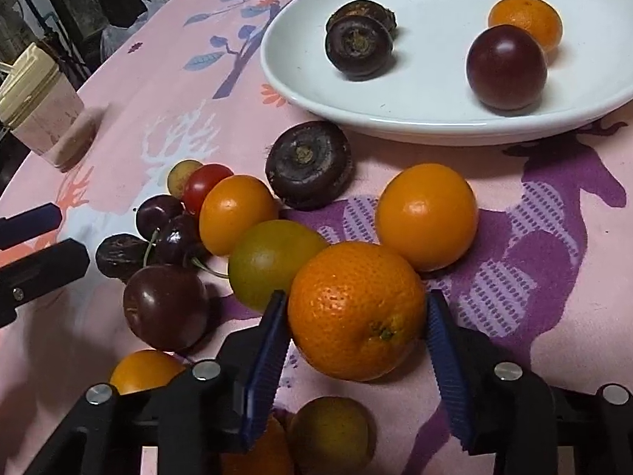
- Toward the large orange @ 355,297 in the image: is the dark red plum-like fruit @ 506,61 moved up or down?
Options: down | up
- down
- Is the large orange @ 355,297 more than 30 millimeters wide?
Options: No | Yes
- Yes
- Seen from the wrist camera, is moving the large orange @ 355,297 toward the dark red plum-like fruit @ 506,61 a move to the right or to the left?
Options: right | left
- right
